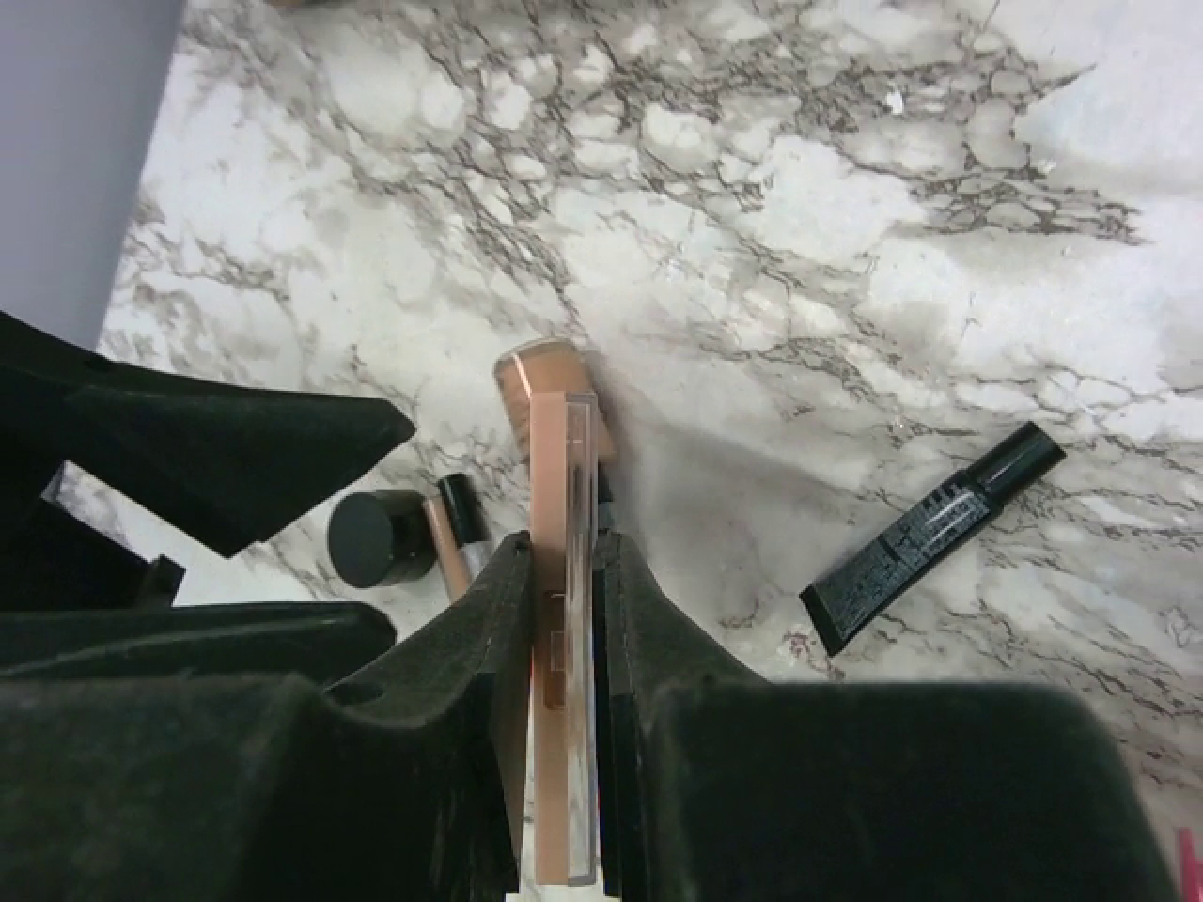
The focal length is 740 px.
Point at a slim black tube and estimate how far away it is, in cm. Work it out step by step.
Position in the image: (861, 587)
Opposite edges: (816, 625), (1042, 432)
Apparent span = √((1042 − 816)² + (625 − 432)²) = 297 px
Actual span ≈ 9.5 cm
Depth = focal length × actual span ÷ apparent span = 740 × 9.5 ÷ 297 = 23.7 cm
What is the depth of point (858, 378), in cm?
26.3
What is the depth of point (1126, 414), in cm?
22.3
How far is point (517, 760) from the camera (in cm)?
9.6
